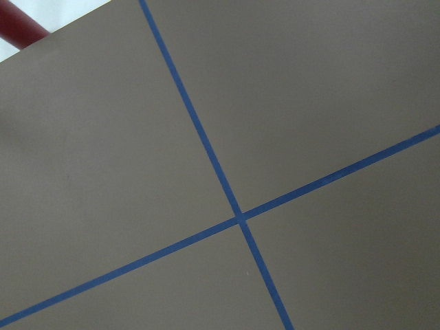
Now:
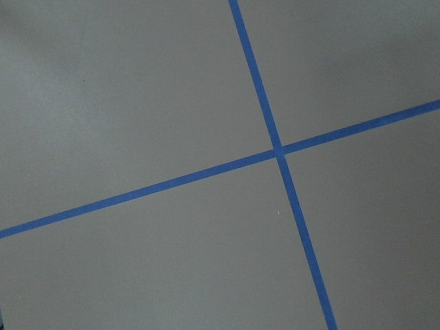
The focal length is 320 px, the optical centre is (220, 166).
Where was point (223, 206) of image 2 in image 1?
[199, 273]
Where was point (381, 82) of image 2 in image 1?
[318, 148]
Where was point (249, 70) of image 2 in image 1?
[207, 151]
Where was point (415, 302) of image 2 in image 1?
out of view
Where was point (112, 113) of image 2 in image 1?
[95, 201]
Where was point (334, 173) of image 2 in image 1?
[290, 232]
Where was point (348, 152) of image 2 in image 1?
[299, 211]
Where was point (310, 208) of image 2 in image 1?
[274, 266]
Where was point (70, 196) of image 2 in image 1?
[64, 279]
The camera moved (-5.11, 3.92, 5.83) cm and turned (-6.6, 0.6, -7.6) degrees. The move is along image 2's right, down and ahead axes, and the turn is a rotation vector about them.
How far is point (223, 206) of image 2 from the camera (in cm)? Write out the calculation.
Match in image 1: (199, 273)
Lens distortion: small
With the camera's turn undone = (199, 273) rotated by (6.6, -0.6, 7.6) degrees = (185, 230)
Disparity in x = 185 - 223 = -38 px
Pixels from centre = 185 - 220 = -35 px
Depth = (focal length · move right - pixels from centre · move ahead) / disparity = (320 · (-5.11) - (-35) · 5.83) / (-38) = (-1635.2 - (-204.05)) / (-38) = -1431.15 / (-38) = 37.7 cm
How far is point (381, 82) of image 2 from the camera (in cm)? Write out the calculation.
Match in image 1: (318, 148)
Lens distortion: small
With the camera's turn undone = (318, 148) rotated by (6.6, -0.6, 7.6) degrees = (319, 124)
Disparity in x = 319 - 381 = -62 px
Pixels from centre = 319 - 220 = 99 px
Depth = (focal length · move right - pixels from centre · move ahead) / disparity = (320 · (-5.11) - 99 · 5.83) / (-62) = (-1635.2 - 577.17) / (-62) = -2212.37 / (-62) = 35.7 cm
